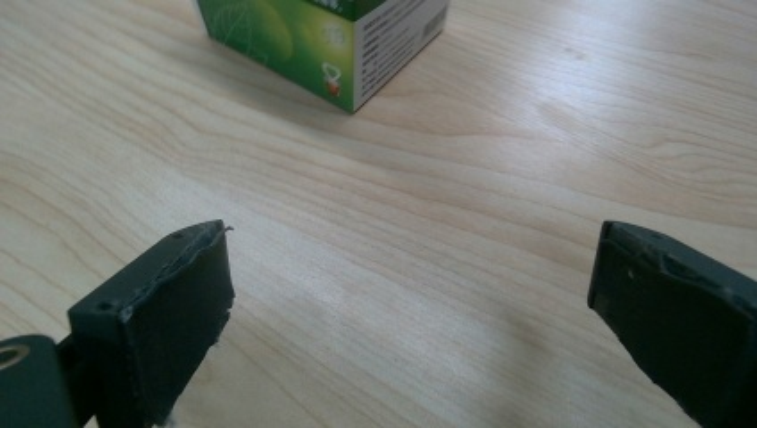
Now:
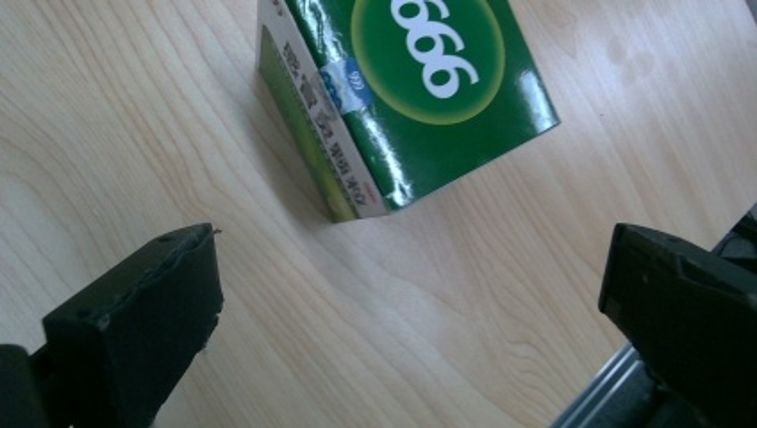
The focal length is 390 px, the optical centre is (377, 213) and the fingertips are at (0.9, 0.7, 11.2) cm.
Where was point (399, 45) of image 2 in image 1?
out of view
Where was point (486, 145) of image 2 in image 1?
out of view
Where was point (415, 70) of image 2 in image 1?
out of view
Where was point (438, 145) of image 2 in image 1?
out of view
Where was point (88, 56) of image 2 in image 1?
[40, 83]
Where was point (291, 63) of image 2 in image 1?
out of view
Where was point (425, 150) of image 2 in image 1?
out of view
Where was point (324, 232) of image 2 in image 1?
[344, 126]
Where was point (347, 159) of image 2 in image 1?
out of view
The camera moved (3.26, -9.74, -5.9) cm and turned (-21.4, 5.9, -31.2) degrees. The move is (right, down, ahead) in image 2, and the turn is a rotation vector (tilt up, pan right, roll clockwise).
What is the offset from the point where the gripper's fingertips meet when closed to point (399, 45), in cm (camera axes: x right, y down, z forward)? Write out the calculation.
Same point in image 1: out of view, so can't triangulate
Depth by eye ≈ 11.9 cm
Right of the camera = (x - centre x) * depth / focal length = (399 - 377) * 11.9 / 390 = 0.7 cm
Down from the camera = (y - centre y) * depth / focal length = (45 - 213) * 11.9 / 390 = -5.1 cm
Offset = (right, down, depth) - fingertips = (0.7, -5.1, 11.9) - (0.9, 0.7, 11.2) = (-0.2, -5.8, 0.7) cm
Would closing now pinch that exact spot? no
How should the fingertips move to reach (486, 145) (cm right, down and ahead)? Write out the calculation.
Same point in image 1: out of view, so can't triangulate
Depth by eye ≈ 12.5 cm
Right of the camera = (x - centre x) * depth / focal length = (486 - 377) * 12.5 / 390 = 3.5 cm
Down from the camera = (y - centre y) * depth / focal length = (145 - 213) * 12.5 / 390 = -2.2 cm
Offset = (right, down, depth) - fingertips = (3.5, -2.2, 12.5) - (0.9, 0.7, 11.2) = (2.6, -2.9, 1.3) cm
Would closing now pinch that exact spot? no
